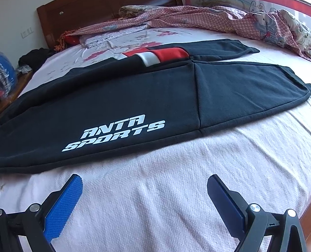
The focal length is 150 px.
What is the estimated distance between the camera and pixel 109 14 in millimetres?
1376

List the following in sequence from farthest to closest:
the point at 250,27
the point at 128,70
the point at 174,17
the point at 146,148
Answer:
the point at 174,17 > the point at 250,27 > the point at 128,70 > the point at 146,148

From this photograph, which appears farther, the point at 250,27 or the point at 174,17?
the point at 174,17

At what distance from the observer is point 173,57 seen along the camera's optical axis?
0.316 meters

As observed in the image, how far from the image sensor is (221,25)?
588 mm

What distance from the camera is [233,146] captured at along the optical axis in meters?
0.164

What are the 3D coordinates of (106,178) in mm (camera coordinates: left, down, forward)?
(54, 57, 155)

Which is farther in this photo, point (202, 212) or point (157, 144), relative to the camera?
point (157, 144)

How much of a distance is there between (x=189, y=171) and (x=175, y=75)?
0.655 ft

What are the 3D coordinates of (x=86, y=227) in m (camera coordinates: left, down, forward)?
(0.068, 0.102, 0.116)

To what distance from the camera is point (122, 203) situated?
134 mm

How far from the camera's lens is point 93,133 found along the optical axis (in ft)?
0.671

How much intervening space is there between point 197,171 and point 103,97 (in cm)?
21.2

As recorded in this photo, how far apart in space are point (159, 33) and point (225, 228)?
0.814 m

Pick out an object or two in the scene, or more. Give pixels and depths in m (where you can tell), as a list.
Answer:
- crumpled pink checked blanket (219, 19): 0.583 m
- black fleece pants (136, 107): 0.234 m
- brown wooden headboard (106, 4)
- pink bed sheet (170, 190): 0.138 m

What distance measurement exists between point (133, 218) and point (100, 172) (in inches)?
2.64

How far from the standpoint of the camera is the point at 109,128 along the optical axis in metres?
0.207

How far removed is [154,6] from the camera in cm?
114.1
